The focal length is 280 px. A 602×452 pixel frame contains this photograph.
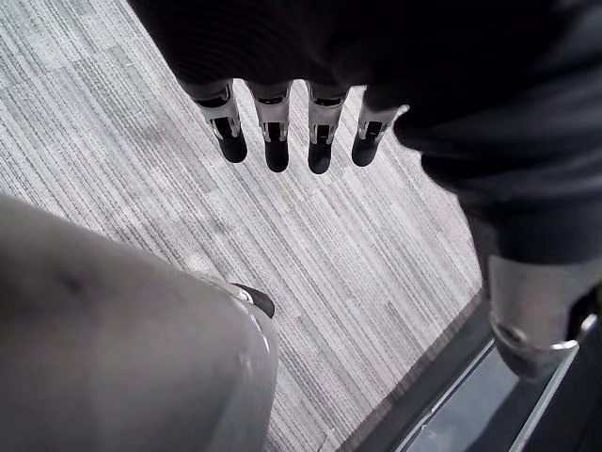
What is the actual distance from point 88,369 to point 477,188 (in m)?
0.144

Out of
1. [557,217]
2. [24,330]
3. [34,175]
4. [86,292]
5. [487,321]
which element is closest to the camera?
[557,217]

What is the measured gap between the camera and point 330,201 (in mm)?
661

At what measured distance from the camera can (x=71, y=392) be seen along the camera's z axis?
0.104 meters

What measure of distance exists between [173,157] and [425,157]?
597 mm

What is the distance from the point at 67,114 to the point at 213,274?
39.4 centimetres

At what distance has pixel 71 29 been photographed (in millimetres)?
545

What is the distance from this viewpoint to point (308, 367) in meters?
0.582

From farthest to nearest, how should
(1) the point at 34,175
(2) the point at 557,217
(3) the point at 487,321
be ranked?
1. (3) the point at 487,321
2. (1) the point at 34,175
3. (2) the point at 557,217

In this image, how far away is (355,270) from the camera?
650 millimetres

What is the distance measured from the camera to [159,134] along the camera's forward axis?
1.876ft

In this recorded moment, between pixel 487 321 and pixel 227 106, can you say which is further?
pixel 487 321

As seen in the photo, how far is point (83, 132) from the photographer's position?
0.528m

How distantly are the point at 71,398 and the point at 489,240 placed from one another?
0.483 feet

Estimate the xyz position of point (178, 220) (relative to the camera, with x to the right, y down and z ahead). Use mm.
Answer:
(-254, -27, 555)

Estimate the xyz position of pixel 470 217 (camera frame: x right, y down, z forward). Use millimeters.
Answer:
(44, -5, 77)

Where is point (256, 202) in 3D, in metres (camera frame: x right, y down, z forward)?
(-0.113, -0.068, 0.609)

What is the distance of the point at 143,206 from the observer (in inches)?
21.29

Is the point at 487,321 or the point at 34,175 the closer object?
the point at 34,175

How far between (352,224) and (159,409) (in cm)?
57.5

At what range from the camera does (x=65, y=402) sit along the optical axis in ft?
0.332

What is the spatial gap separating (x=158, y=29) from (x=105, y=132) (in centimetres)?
60.0
